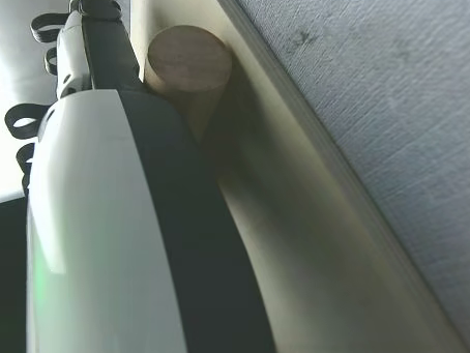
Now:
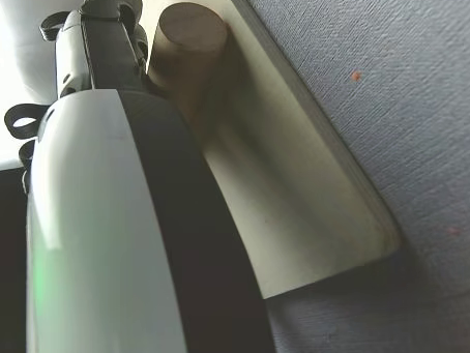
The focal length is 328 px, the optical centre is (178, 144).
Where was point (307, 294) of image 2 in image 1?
out of view
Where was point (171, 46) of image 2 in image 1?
moved
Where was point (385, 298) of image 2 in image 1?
out of view
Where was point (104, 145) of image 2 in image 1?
moved
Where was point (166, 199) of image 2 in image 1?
on the gripper
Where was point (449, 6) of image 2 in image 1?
out of view
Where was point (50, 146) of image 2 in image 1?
on the gripper
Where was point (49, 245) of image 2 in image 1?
on the gripper
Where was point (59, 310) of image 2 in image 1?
on the gripper
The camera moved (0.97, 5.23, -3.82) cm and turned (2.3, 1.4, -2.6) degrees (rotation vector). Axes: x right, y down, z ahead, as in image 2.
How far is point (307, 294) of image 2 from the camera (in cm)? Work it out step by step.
In image 1: out of view, so can't triangulate
Depth by eye ≈ 12.4 cm
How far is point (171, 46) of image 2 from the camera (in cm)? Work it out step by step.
In image 1: it moved, so can't triangulate
Depth by eye ≈ 11.3 cm
